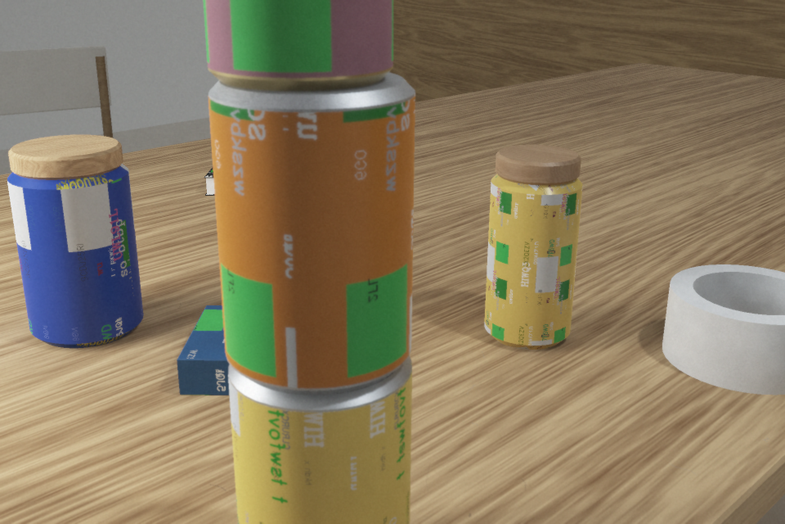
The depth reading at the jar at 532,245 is 577 millimetres.
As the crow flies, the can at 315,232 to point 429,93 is 5361 millimetres.
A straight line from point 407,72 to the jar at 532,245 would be 5299 millimetres long.
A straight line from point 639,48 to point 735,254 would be 3418 millimetres long.
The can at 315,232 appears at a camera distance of 296 millimetres.
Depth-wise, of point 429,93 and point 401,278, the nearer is point 401,278.
